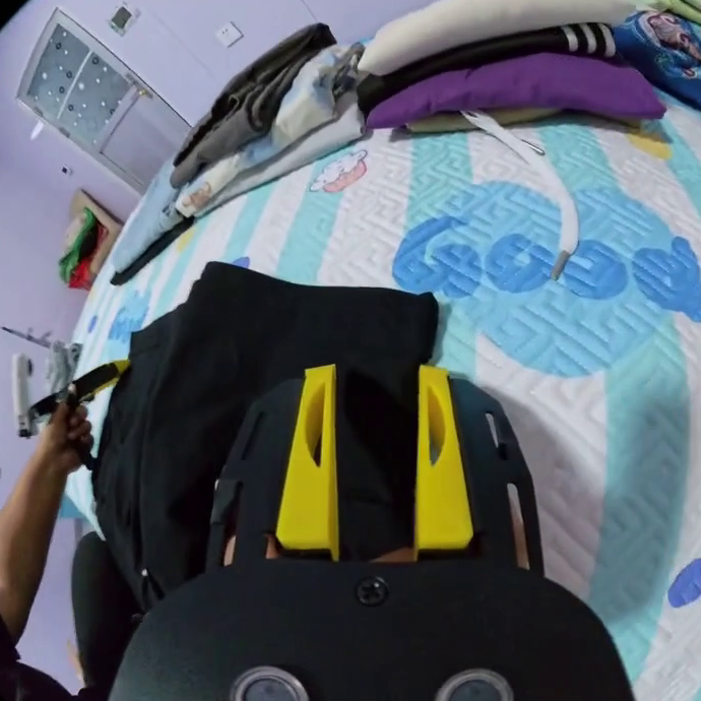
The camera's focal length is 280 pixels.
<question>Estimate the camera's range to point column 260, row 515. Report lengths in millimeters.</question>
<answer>Along the camera's viewing axis, point column 260, row 515 is 62 mm out.</answer>
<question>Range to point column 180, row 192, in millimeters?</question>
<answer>Looking through the camera, point column 180, row 192 is about 447 mm away.</answer>
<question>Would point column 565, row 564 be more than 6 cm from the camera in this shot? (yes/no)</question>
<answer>Yes</answer>
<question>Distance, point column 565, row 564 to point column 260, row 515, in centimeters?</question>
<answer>Measured in 3D, the distance from point column 565, row 564 to point column 260, row 515 is 14.8 cm.</answer>
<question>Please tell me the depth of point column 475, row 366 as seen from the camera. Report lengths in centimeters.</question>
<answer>The camera sees point column 475, row 366 at a depth of 15.6 cm.</answer>
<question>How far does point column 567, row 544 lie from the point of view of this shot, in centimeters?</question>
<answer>The camera is separated from point column 567, row 544 by 9.5 cm.</answer>
